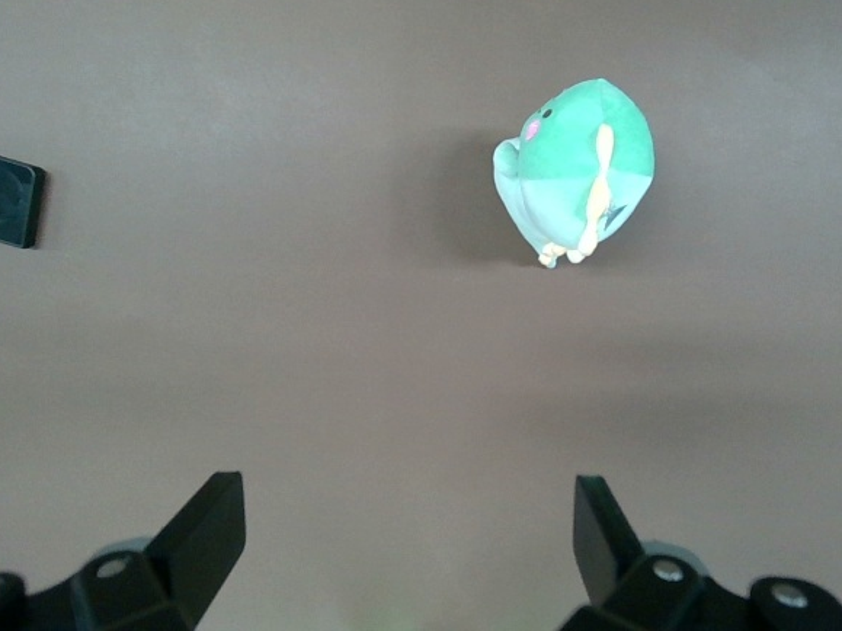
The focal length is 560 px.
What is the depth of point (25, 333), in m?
0.59
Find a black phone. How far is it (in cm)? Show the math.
Location: (13, 186)
Endpoints: (2, 241), (15, 161)
Span in the image = √((15 - 2)² + (241 - 161)²) = 81 px
True span ≈ 8.3 cm
Distance from the camera = focal length × true span / span in the image = 560 × 8.3 / 81 = 57.4 cm
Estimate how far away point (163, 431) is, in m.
0.61
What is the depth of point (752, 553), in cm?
63.6
